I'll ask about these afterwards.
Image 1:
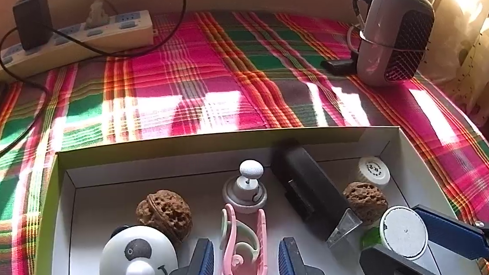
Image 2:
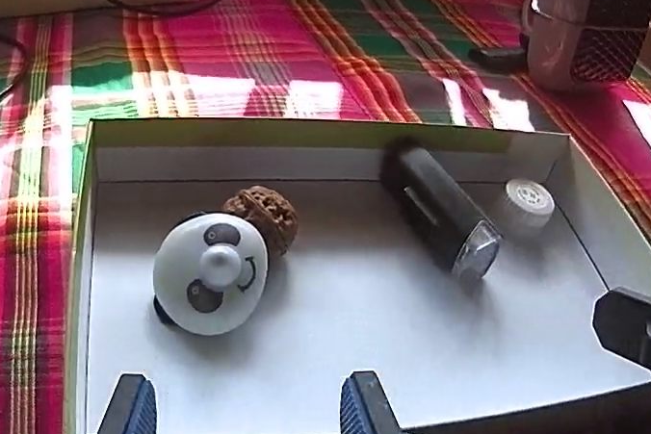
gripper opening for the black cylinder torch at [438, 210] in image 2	2.7 centimetres
